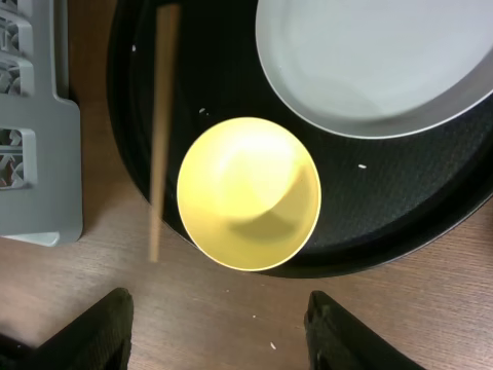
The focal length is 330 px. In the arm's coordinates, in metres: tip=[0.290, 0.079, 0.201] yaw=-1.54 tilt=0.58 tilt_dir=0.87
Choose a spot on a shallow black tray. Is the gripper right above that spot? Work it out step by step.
Shallow black tray: at (396, 201)
Where the gripper would land: (319, 218)
Offset right in the image: about 0.053 m
Offset up in the image: about 0.013 m
Image right, in the arm's axes = (cos(yaw), sin(yaw)) = (cos(-1.54), sin(-1.54)) = (0.031, -1.000)
Image up, in the arm's axes = (-sin(yaw), cos(yaw)) = (1.000, 0.031)
Move = offset right * image right + offset up * image up = 0.053 * (0.031, -1.000) + 0.013 * (1.000, 0.031) = (0.015, -0.053) m
Target = tip + move = (0.290, 0.079) + (0.015, -0.053) = (0.305, 0.026) m
Distance to move = sqrt(0.015^2 + (-0.053)^2) = 0.055 m
Lined up (within 0.02 m)? 0.055 >= 0.02, so no
